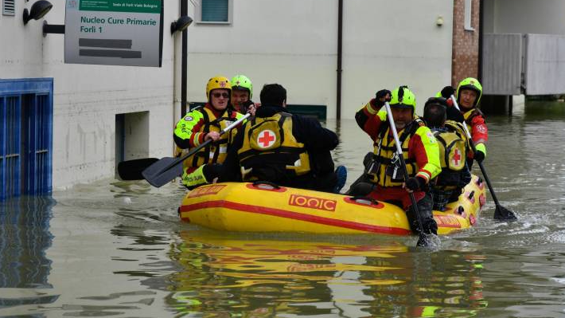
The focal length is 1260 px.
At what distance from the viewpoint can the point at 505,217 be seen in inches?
553

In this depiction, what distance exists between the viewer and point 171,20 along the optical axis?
1979 cm

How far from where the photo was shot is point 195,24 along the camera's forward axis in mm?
31887

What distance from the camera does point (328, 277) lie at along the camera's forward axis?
32.4ft

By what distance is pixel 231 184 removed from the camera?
1251 cm

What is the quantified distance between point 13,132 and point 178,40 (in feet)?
18.3

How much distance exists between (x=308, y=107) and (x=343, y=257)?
21.2 meters

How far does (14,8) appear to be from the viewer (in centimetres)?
1464

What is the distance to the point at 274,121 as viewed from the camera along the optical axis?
12.3m

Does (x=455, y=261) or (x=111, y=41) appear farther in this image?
(x=111, y=41)

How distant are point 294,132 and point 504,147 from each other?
1346 centimetres

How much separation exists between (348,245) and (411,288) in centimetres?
227

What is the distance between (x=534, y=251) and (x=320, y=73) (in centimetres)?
2042

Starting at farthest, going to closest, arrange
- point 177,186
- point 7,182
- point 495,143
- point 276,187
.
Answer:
point 495,143
point 177,186
point 7,182
point 276,187

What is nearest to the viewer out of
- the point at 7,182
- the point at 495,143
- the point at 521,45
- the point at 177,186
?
the point at 7,182

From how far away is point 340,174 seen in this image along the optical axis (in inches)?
520

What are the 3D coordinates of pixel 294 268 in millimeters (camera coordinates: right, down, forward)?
(101, 897, 10296)

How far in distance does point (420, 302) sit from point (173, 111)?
38.4ft

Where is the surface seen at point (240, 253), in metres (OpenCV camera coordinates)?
(-0.37, 0.83, 11.10)

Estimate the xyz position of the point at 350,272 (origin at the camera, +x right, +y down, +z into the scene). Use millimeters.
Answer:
(550, 914, 10204)

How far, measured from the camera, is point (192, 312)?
8.39 meters

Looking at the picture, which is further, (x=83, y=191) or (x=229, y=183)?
(x=83, y=191)
